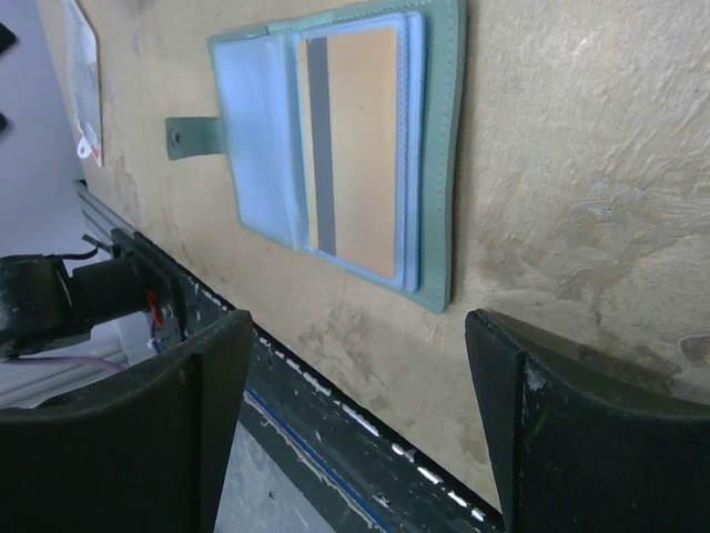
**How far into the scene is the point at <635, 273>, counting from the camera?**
111 millimetres.

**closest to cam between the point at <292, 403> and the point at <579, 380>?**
The point at <579, 380>.

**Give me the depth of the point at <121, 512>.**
72 millimetres.

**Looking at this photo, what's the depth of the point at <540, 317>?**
136 millimetres.

